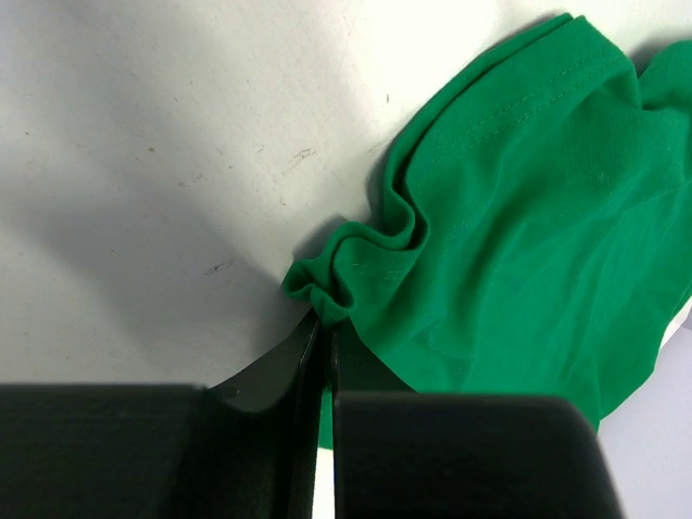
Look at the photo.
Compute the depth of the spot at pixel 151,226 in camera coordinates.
Maybe 0.101 meters.
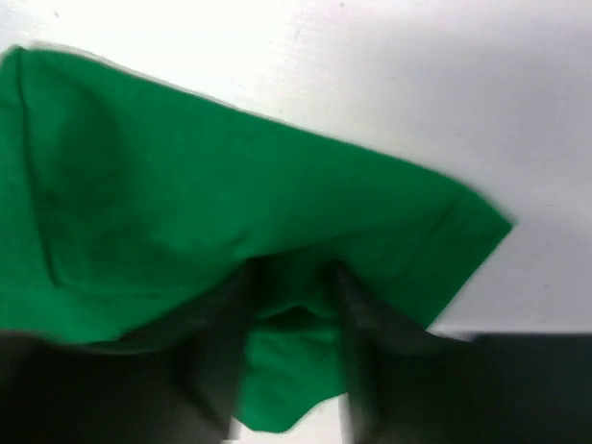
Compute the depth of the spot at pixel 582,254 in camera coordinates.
Maybe 0.137 meters.
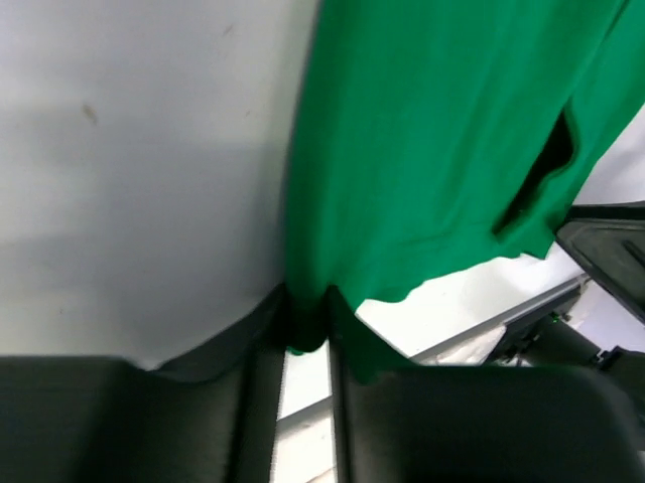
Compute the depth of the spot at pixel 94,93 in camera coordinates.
Maybe 0.077 meters.
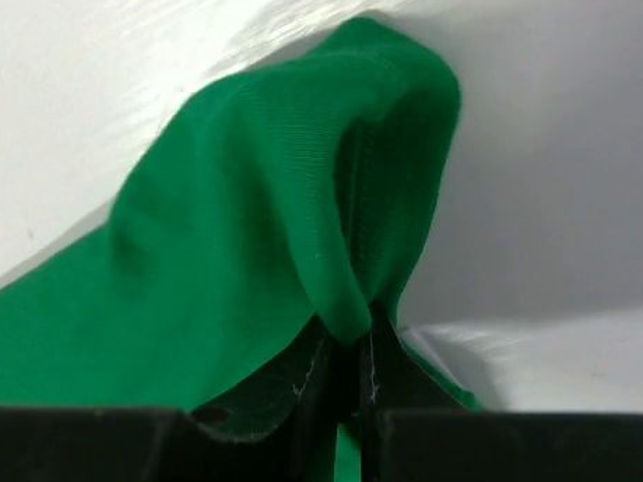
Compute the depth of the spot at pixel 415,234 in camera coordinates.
Maybe 0.129 meters.
